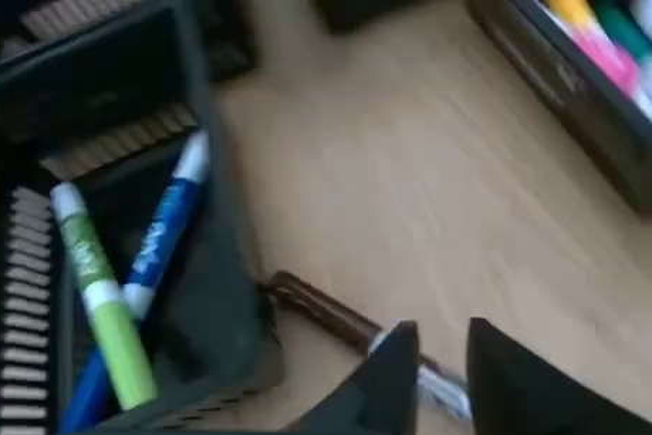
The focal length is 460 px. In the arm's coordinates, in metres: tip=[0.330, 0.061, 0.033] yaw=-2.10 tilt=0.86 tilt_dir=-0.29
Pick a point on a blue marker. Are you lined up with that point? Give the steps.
Blue marker: at (135, 285)
Spot straight below the gripper: (459, 372)
Gap right in the picture ≈ -0.118 m
Gap up in the picture ≈ 0.036 m
Picture right, in the arm's axes = (cos(yaw), sin(yaw)) = (cos(-2.10), sin(-2.10)) = (-0.505, -0.863)
Picture up, in the arm's axes = (-sin(yaw), cos(yaw)) = (0.863, -0.505)
Move = gap right * picture right + gap up * picture up = -0.118 * (-0.505, -0.863) + 0.036 * (0.863, -0.505) = (0.091, 0.084) m
Goal = tip + move = (0.330, 0.061) + (0.091, 0.084) = (0.421, 0.145) m
Length of the move = sqrt(0.091^2 + 0.084^2) = 0.124 m
Lined up (within 0.02 m)? 0.124 >= 0.02, so no
